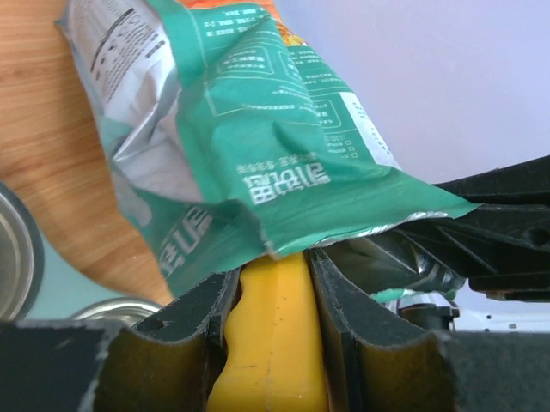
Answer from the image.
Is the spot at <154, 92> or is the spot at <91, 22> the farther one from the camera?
the spot at <91, 22>

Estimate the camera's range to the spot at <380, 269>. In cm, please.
20.0 centimeters

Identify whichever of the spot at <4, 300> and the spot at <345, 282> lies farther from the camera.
the spot at <4, 300>

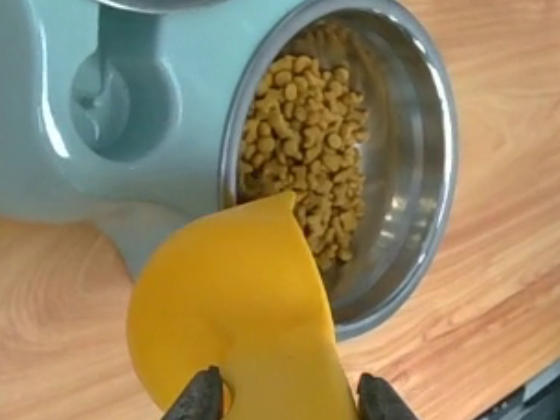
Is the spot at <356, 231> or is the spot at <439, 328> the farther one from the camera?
the spot at <439, 328>

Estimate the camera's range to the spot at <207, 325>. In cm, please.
16.7 centimeters

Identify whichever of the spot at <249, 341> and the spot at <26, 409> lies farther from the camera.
the spot at <26, 409>

